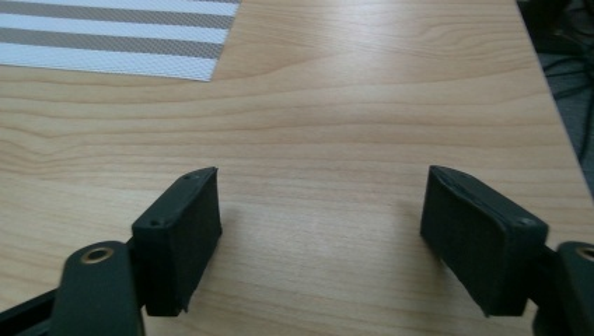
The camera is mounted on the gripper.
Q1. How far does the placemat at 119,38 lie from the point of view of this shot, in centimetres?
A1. It's roughly 15.5cm from the lens.

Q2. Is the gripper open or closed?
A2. The gripper is open.

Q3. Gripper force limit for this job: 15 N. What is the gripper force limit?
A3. The gripper force limit is 15 N.

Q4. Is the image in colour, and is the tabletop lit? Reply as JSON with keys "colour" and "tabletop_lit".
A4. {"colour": true, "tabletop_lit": true}

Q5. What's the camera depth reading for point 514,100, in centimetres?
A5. Looks like 13.1cm.

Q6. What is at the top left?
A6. A striped woven placemat

